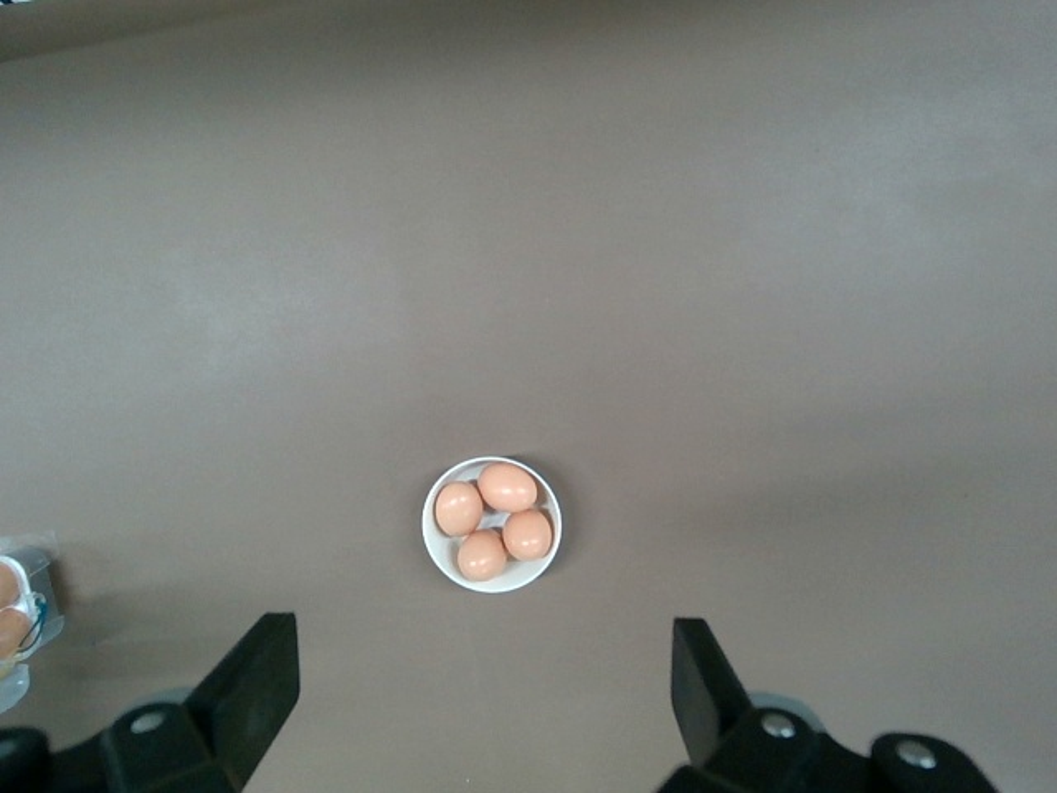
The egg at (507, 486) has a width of five centimetres.
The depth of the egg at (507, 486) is fifty-four centimetres.
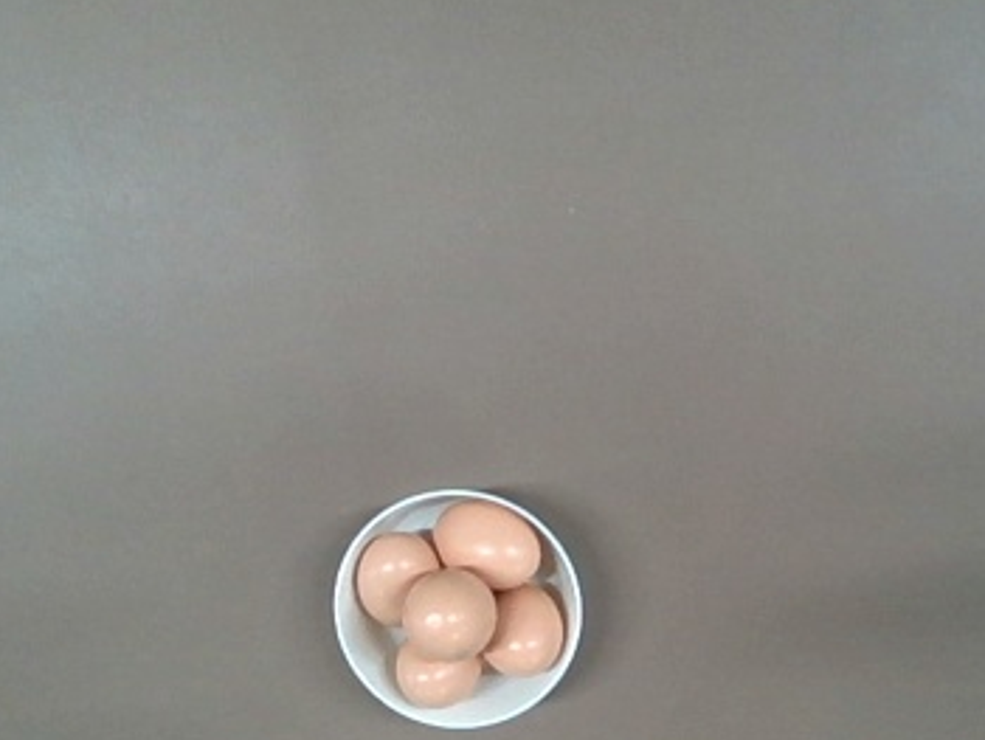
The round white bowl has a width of twelve centimetres.
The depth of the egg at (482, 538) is fifty-two centimetres.
